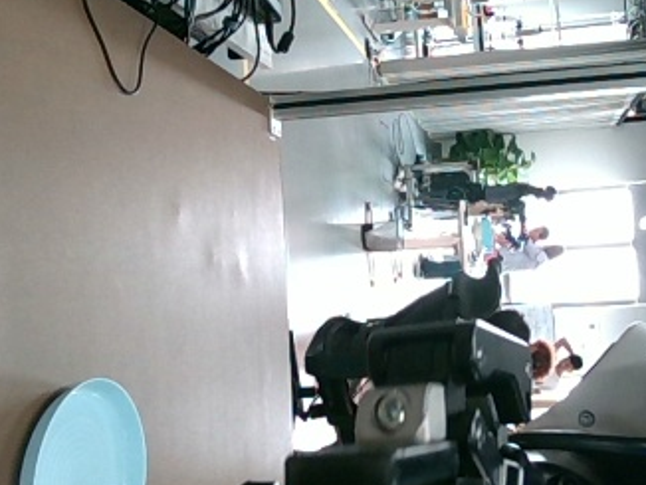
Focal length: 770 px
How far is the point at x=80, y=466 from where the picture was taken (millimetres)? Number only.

738

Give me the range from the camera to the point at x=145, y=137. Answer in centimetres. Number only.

93.0

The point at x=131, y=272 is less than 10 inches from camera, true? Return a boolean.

false

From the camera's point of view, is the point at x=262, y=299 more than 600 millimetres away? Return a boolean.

true

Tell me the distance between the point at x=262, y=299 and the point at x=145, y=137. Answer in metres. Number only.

0.438

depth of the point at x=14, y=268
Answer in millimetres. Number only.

681

